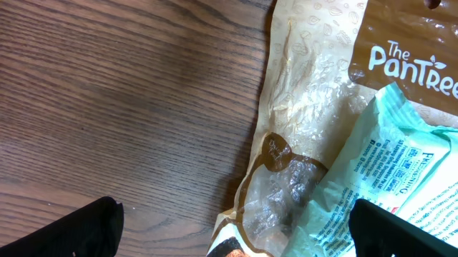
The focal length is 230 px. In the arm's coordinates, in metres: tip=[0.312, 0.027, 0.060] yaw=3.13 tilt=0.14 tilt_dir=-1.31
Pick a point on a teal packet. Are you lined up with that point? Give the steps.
Teal packet: pixel (393, 164)
Where the gripper would land: (232, 145)
Offset right in the picture ≈ 0.067 m
Offset up in the picture ≈ 0.021 m (measured in the arm's xy plane; from this camera angle, the point appears below the landing spot)
Picture right, in the arm's axes = (cos(yaw), sin(yaw)) = (cos(3.13), sin(3.13)) = (-1.000, 0.012)
Picture up, in the arm's axes = (-sin(yaw), cos(yaw)) = (-0.012, -1.000)
Move = offset right × picture right + offset up × picture up = 0.067 × (-1.000, 0.012) + 0.021 × (-0.012, -1.000) = (-0.067, -0.020) m
New position = tip + move = (0.312, 0.027) + (-0.067, -0.020) = (0.245, 0.007) m
Length of the move = √((-0.067)² + (-0.020)²) = 0.070 m
Lined up (within 0.02 m)? 0.070 ≥ 0.02, so no
